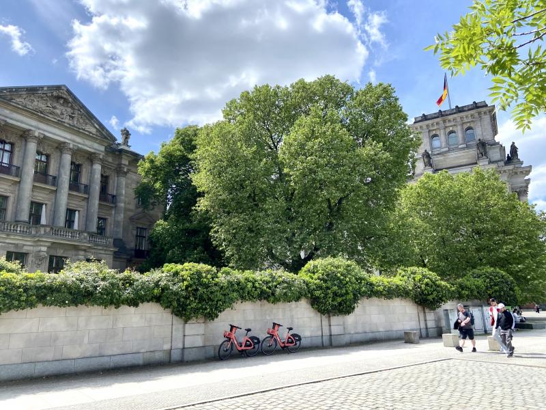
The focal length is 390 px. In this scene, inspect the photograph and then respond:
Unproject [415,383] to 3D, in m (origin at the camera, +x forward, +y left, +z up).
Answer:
(9.78, -3.62, -4.52)

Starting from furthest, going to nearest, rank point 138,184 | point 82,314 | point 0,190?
point 138,184
point 0,190
point 82,314

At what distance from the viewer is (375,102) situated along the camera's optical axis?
28.1 m

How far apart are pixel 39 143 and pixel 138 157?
11.3 metres

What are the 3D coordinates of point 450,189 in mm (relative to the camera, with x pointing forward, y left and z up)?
(33438, -15320, 1328)

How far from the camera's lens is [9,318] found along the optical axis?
35.4ft

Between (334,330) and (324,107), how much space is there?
57.9 ft

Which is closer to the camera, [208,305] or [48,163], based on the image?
[208,305]

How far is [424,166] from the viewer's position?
71.6 meters

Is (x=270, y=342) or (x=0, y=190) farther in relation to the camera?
(x=0, y=190)

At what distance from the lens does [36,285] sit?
36.3 feet

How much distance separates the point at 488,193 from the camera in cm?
3334

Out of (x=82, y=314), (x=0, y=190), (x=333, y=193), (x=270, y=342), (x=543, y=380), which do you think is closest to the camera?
(x=543, y=380)

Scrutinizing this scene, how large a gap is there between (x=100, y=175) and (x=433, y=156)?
2264 inches

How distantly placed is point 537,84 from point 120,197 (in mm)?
43026

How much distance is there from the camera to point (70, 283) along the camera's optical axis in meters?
11.6

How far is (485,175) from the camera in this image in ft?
117

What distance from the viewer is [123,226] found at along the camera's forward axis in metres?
43.6

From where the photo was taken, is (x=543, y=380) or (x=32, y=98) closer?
(x=543, y=380)

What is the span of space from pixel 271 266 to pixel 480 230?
18.3 meters

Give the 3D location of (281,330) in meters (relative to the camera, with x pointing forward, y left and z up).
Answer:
(16.61, -0.37, -5.38)

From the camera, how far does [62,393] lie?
9.23m

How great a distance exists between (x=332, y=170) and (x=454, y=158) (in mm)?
56005
